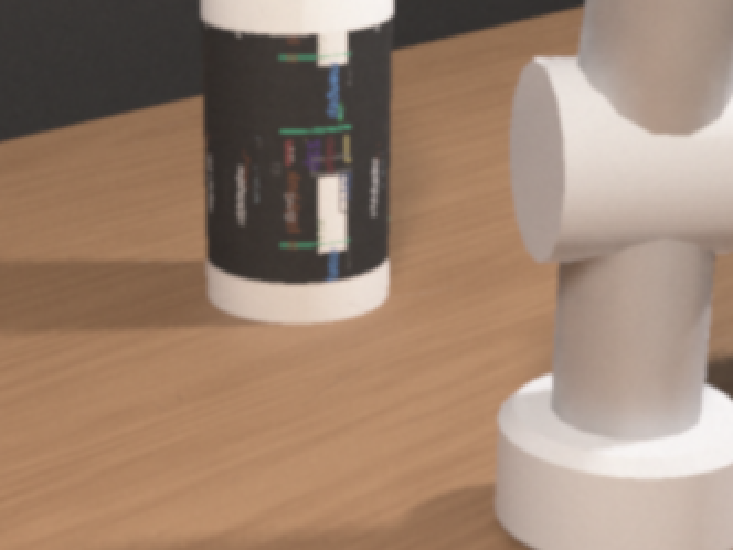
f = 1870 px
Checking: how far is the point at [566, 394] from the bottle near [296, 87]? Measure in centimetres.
About 19 cm.
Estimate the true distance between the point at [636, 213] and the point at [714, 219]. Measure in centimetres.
I get 2 cm.
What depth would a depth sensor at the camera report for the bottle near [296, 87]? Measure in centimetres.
65 cm or so.
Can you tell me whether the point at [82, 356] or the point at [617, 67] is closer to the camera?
The point at [617, 67] sits closer.
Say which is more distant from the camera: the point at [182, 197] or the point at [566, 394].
Looks like the point at [182, 197].
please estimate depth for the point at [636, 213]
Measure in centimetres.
Somewhere near 47 cm.
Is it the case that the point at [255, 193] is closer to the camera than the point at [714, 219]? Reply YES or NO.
NO
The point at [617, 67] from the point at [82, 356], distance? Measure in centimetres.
My estimate is 25 cm.
